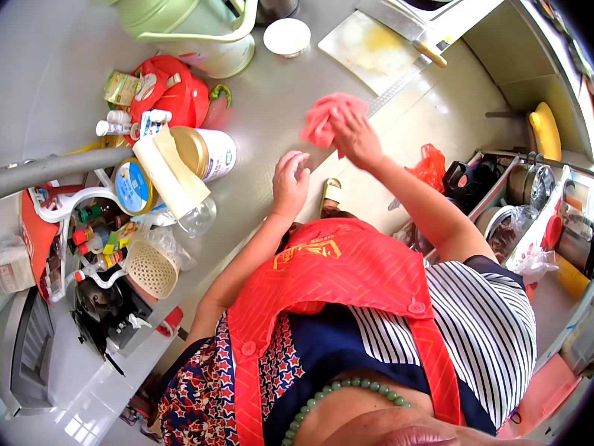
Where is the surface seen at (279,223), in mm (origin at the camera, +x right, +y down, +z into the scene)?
(-32, 1, 419)

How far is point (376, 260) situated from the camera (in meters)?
0.24

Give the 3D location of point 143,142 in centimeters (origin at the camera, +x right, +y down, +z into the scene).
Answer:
(-30.0, -15.9, 35.5)

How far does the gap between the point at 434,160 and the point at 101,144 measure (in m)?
1.60

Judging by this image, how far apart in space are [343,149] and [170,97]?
399 millimetres

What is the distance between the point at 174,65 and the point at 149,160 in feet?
0.73

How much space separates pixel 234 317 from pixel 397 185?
1.201 ft

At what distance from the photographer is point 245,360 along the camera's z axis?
0.19 metres

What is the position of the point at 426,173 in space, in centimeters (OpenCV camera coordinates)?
(79.1, -29.6, 120.1)

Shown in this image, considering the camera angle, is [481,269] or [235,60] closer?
[481,269]

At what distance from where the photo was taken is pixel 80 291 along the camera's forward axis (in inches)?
25.92

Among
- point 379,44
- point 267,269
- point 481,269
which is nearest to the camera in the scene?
point 481,269

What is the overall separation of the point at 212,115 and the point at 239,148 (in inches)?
4.68

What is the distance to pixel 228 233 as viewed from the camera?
65.8cm

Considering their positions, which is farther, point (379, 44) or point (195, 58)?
point (379, 44)

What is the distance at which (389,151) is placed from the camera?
131.5 cm

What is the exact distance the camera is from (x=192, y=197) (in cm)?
38.9

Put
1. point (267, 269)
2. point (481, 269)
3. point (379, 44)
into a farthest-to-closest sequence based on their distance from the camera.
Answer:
point (379, 44) > point (267, 269) > point (481, 269)

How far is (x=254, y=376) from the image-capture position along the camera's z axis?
6.73 inches

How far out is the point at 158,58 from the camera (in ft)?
1.14

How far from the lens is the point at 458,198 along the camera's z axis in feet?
3.63

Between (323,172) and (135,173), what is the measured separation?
3.481ft
